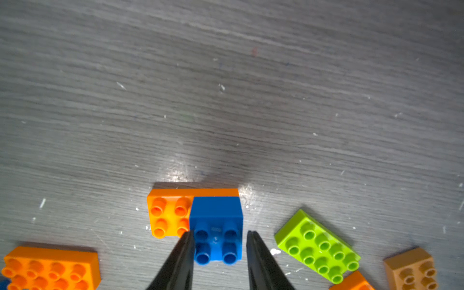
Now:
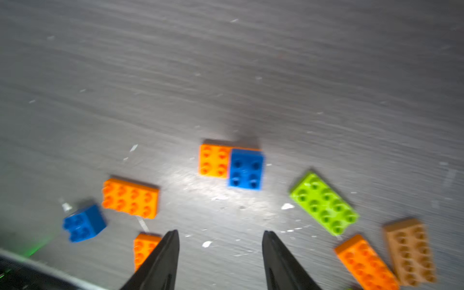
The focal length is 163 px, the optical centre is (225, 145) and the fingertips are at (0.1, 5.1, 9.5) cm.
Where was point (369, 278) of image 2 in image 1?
out of view
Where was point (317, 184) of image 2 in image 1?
[311, 231]
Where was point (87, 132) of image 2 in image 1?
out of view
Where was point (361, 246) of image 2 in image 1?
[361, 288]
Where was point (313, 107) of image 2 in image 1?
[305, 127]
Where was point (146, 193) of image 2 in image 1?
[74, 264]
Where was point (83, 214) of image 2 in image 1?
out of view
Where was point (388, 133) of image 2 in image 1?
[401, 154]
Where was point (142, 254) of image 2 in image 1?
out of view
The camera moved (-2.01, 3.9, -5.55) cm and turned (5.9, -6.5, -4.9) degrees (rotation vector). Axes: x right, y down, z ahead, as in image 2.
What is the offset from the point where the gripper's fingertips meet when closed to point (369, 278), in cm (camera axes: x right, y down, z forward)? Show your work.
Match in image 1: out of view, so can't triangulate
Depth ≈ 17.1 cm
Right of the camera ≈ 15.2 cm
Down from the camera ≈ 13.0 cm
From the fingertips = (right, down, depth) − fingertips = (15.2, 13.0, 17.1) − (0.1, 5.1, 9.5) = (15.1, 7.9, 7.6) cm
Between the fingers? no
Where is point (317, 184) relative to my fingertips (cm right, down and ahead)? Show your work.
Match in image 1: (311, 231)
Lens distortion: small
Without the rotation = (311, 231) rotated by (-5.9, 6.5, 4.9) degrees = (334, 270)
Disparity in y = 270 − 184 = 86 px
Pixels from centre = 270 − 145 = 125 px
Depth = (focal length × move down − pixels from centre × move ahead) ÷ disparity = (163 × 3.9 − 125 × (-5.55)) ÷ 86 = (635.7 − (-693.75)) ÷ 86 = 1329.45 ÷ 86 = 15.5 cm
Right of the camera ≈ 8.8 cm
Down from the camera ≈ 3.4 cm
From the fingertips = (right, down, depth) − fingertips = (8.8, 3.4, 15.5) − (0.1, 5.1, 9.5) = (8.7, -1.7, 6.0) cm
Between the fingers? no
